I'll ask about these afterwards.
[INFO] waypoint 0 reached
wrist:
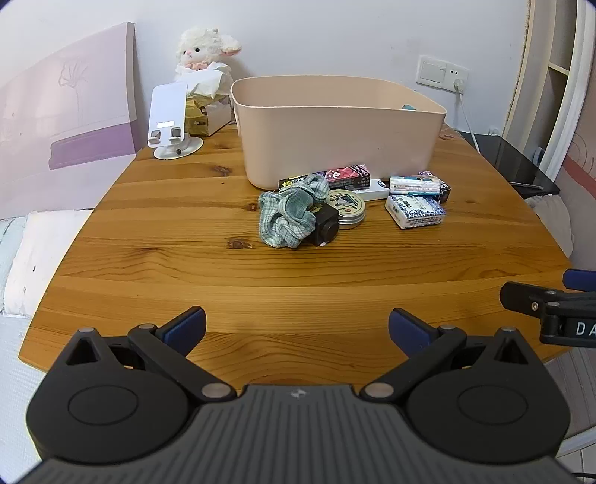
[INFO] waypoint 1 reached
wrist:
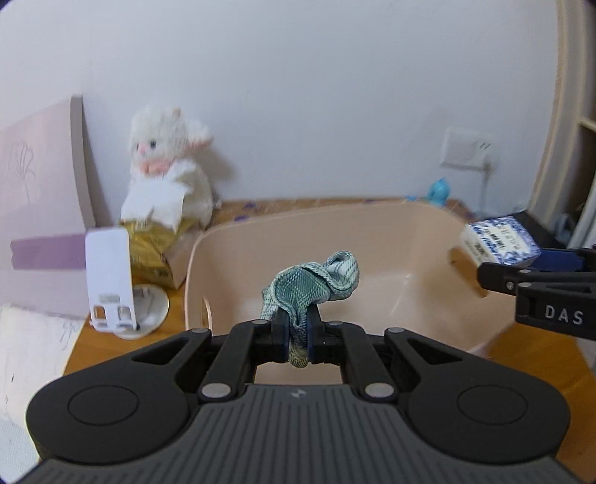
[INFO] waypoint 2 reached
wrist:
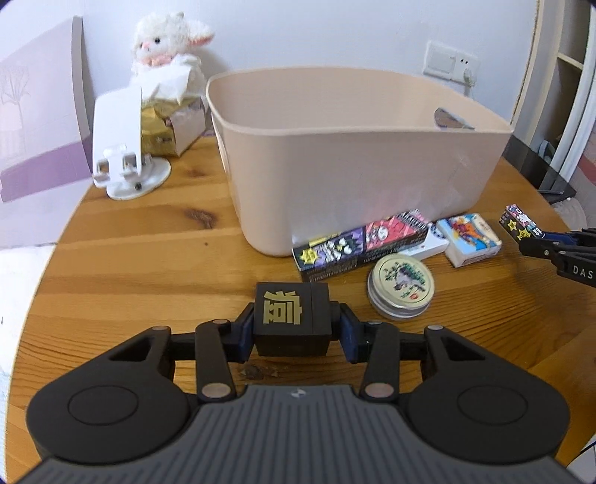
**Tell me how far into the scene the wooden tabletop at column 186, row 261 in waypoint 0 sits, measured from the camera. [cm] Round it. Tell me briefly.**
Its depth is about 27 cm.

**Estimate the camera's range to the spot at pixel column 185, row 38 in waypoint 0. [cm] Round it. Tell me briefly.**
About 46 cm from the camera.

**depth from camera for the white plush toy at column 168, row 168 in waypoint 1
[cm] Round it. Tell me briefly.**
Around 40 cm.

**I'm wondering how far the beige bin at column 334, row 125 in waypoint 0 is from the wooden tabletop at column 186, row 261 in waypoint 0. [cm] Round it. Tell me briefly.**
Estimated: 21 cm.

